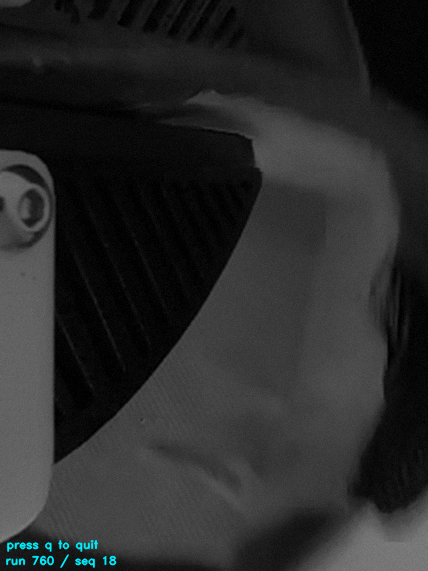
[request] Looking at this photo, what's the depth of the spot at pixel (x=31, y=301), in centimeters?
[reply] It's 7.5 centimetres away.
